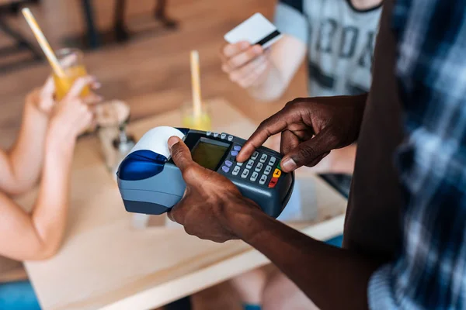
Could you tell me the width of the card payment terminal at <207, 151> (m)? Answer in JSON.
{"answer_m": 0.088}
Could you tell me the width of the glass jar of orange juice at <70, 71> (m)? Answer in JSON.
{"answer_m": 0.060}
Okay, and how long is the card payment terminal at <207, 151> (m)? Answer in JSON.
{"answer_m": 0.199}
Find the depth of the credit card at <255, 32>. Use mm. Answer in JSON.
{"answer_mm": 1080}
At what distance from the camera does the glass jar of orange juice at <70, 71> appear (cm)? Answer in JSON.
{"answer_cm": 134.1}
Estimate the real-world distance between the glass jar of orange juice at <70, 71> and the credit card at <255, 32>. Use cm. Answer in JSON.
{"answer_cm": 42.1}
